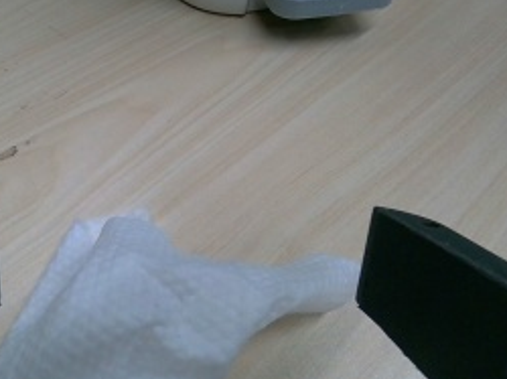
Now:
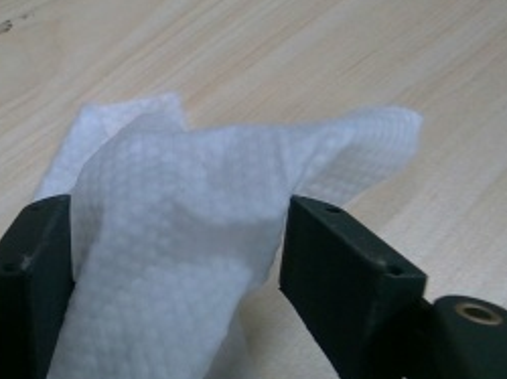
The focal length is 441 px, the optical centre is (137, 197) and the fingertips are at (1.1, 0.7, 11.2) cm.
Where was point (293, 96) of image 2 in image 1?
[244, 207]
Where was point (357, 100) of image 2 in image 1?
[298, 209]
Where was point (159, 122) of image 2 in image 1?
[132, 233]
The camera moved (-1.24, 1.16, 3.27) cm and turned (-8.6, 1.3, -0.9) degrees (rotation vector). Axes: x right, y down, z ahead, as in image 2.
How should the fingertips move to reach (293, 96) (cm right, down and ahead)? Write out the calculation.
Match in image 1: (244, 207)
Lens distortion: small
With the camera's turn undone = (244, 207) rotated by (8.6, -1.3, 0.9) degrees = (235, 142)
Parallax in x = 235 - 293 = -58 px
Pixels from centre = 235 - 137 = 98 px
Depth = (focal length * move right - pixels from centre * move ahead) / parallax = (441 * (-1.24) - 98 * 3.27) / (-58) = (-546.84 - 320.46) / (-58) = -867.3 / (-58) = 15.0 cm
Right of the camera = (x - centre x) * depth / focal length = (293 - 137) * 15.0 / 441 = 5.3 cm
Down from the camera = (y - centre y) * depth / focal length = (96 - 197) * 15.0 / 441 = -3.4 cm
From the fingertips = (right, down, depth) - fingertips = (5.3, -3.4, 15.0) - (1.1, 0.7, 11.2) = (4.2, -4.1, 3.8) cm
Between the fingers? no
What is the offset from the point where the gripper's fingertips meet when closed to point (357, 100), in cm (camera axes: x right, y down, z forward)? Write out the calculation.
Match in image 1: (298, 209)
Lens distortion: small
With the camera's turn undone = (298, 209) rotated by (8.6, -1.3, 0.9) degrees = (288, 145)
Parallax in x = 288 - 357 = -69 px
Pixels from centre = 288 - 137 = 151 px
Depth = (focal length * move right - pixels from centre * move ahead) / parallax = (441 * (-1.24) - 151 * 3.27) / (-69) = (-546.84 - 493.77) / (-69) = -1040.61 / (-69) = 15.1 cm
Right of the camera = (x - centre x) * depth / focal length = (357 - 137) * 15.1 / 441 = 7.5 cm
Down from the camera = (y - centre y) * depth / focal length = (100 - 197) * 15.1 / 441 = -3.3 cm
From the fingertips = (right, down, depth) - fingertips = (7.5, -3.3, 15.1) - (1.1, 0.7, 11.2) = (6.4, -4.0, 3.9) cm
Between the fingers? no
